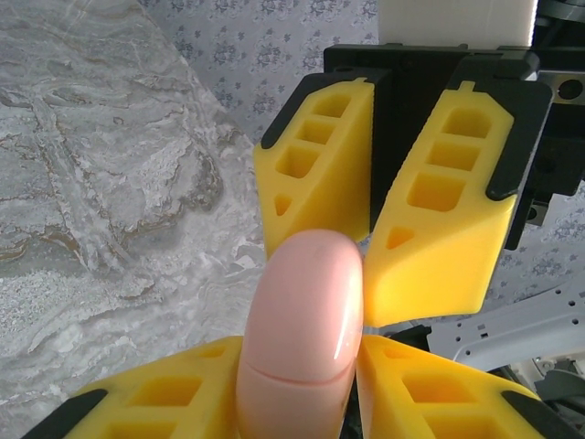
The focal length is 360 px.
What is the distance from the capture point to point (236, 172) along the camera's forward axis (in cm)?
56.7

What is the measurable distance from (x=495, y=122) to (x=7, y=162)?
37.3 centimetres

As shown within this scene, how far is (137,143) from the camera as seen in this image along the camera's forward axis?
1.427 feet

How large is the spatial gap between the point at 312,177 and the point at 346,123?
2.1cm

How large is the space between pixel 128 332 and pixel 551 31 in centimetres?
36.2

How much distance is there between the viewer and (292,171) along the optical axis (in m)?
0.11

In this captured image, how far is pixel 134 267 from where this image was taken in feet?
1.16

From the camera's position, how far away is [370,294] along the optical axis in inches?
3.03

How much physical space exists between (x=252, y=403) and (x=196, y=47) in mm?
734

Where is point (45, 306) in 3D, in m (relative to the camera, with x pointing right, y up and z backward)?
(-0.197, -0.068, -0.277)

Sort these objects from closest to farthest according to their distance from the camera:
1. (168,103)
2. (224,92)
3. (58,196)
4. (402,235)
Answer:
1. (402,235)
2. (58,196)
3. (168,103)
4. (224,92)

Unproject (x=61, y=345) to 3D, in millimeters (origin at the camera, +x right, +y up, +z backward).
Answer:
(-181, -97, -274)

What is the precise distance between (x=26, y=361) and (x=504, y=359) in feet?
1.47

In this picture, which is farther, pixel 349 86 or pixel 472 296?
pixel 349 86

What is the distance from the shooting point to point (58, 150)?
0.35 meters

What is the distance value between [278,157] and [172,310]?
1.011 feet

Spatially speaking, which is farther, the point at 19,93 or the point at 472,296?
the point at 19,93

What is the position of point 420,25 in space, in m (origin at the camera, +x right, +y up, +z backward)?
(0.044, 0.070, -0.128)

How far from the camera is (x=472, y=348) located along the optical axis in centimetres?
40.4

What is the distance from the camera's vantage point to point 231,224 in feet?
1.63

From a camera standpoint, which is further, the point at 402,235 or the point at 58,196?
the point at 58,196

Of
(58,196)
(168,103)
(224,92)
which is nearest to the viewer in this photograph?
(58,196)

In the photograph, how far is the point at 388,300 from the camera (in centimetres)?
7.9
